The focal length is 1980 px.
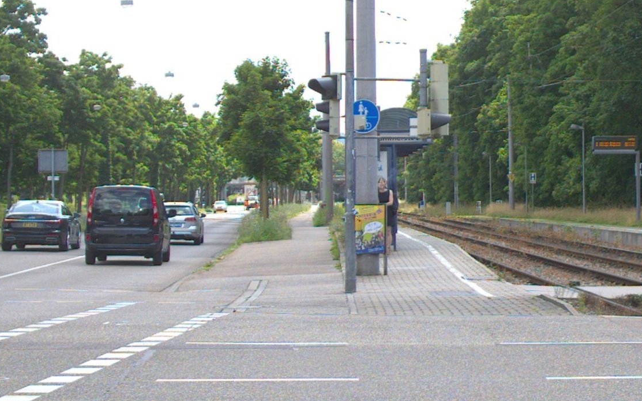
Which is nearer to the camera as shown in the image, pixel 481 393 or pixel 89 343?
pixel 481 393

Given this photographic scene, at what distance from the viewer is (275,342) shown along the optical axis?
18.9m

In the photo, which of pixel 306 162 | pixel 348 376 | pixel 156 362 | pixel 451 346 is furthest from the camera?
pixel 306 162

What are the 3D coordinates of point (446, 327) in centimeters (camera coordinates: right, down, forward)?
(135, 136, 2127)

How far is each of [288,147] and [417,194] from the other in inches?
1139

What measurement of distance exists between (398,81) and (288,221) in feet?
128

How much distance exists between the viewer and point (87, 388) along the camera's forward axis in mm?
14585

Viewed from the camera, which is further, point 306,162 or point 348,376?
point 306,162

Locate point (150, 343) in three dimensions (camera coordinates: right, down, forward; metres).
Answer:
(-1.62, 1.35, 18.88)

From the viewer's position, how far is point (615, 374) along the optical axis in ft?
50.7

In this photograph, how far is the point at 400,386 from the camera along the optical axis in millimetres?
14522

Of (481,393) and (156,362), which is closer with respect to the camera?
(481,393)

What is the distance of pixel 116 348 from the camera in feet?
59.1

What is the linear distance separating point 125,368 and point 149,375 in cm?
76

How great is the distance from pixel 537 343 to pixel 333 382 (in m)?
4.57

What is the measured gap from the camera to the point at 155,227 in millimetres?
44617

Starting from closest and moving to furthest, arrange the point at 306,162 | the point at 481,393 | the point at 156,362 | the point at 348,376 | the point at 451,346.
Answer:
the point at 481,393
the point at 348,376
the point at 156,362
the point at 451,346
the point at 306,162

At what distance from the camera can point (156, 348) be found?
17976 millimetres

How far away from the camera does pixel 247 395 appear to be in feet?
46.1

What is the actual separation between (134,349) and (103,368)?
198cm

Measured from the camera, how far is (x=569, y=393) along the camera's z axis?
46.0ft

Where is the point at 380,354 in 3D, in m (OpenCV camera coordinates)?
(0.53, 1.35, 17.42)

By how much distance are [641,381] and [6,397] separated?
4.65 metres
